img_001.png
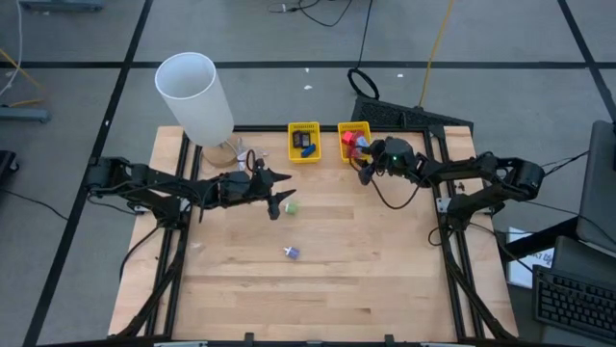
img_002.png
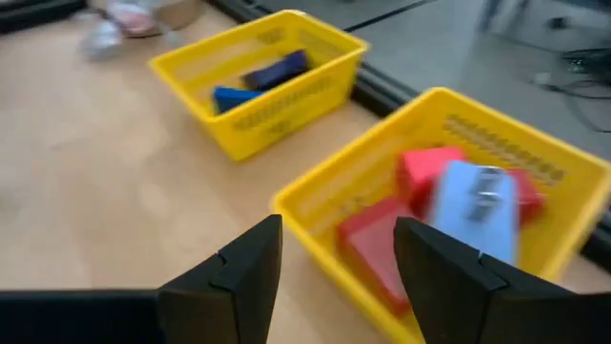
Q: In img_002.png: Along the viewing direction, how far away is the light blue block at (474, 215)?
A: Around 6.4 in
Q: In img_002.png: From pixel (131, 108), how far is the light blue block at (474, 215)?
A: Around 12.7 in
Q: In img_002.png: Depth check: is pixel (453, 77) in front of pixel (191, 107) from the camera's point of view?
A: No
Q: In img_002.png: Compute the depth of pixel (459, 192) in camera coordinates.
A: Around 6.8 in
